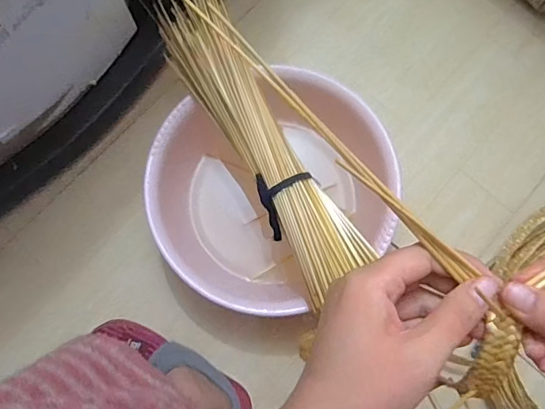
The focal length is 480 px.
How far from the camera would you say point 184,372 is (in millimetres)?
661

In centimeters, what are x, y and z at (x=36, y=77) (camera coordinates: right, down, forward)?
(-32.9, -17.8, 66.9)

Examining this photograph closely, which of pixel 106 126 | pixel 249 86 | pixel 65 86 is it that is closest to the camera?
pixel 249 86

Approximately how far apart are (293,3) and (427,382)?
2.533 ft

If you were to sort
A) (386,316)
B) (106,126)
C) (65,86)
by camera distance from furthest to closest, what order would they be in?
(106,126) > (65,86) > (386,316)

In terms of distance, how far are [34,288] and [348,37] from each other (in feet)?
2.247

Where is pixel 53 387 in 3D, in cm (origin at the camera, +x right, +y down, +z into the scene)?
(-20.9, 17.4, 45.8)

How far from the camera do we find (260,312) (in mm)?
637

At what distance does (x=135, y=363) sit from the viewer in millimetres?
564

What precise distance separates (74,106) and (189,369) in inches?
17.60

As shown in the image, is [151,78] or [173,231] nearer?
[173,231]

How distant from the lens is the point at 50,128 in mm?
758

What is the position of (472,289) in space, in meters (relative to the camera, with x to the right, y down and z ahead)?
(0.109, 0.047, 0.262)

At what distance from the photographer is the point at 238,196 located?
0.816m

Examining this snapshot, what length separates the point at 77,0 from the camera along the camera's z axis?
2.086ft

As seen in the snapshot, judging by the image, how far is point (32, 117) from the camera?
0.711 meters

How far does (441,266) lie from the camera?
0.894 feet

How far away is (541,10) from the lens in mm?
852

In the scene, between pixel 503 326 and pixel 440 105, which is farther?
pixel 440 105

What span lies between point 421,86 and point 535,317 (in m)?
0.651

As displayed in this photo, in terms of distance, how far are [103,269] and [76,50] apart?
345 millimetres

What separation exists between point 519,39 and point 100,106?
73.7 cm

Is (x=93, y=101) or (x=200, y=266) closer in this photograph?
(x=200, y=266)
